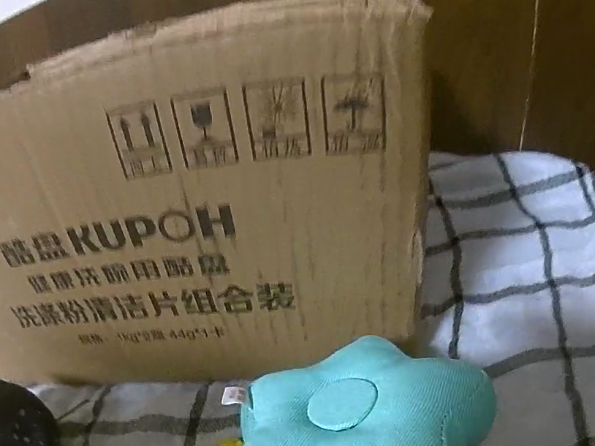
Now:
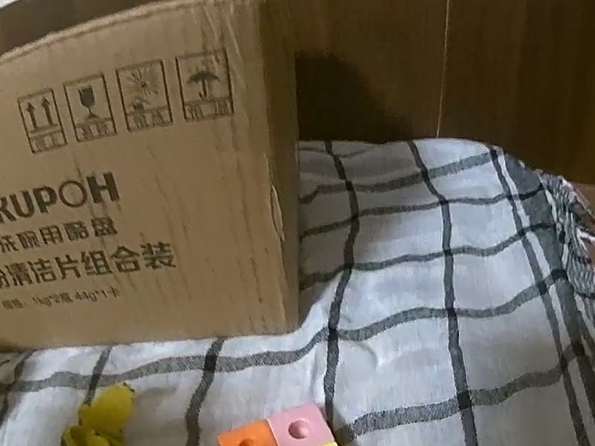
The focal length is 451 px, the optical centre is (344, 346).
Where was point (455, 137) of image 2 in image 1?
[539, 150]
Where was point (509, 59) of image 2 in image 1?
[593, 73]
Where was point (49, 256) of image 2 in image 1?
[141, 292]
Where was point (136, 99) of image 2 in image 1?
[267, 123]
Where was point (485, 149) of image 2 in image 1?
[571, 166]
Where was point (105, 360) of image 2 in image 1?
[203, 402]
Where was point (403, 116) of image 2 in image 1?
[491, 126]
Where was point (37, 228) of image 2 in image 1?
[128, 262]
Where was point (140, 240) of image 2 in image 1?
[257, 280]
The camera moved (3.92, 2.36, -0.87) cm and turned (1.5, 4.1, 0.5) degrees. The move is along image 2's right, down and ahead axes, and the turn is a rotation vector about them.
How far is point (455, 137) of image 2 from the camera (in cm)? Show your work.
Same point in image 1: (539, 150)
Lens distortion: too large to triangulate
Depth ≈ 33.6 cm
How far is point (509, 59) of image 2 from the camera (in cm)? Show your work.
Same point in image 1: (593, 73)
Lens distortion: too large to triangulate
Depth ≈ 28.4 cm
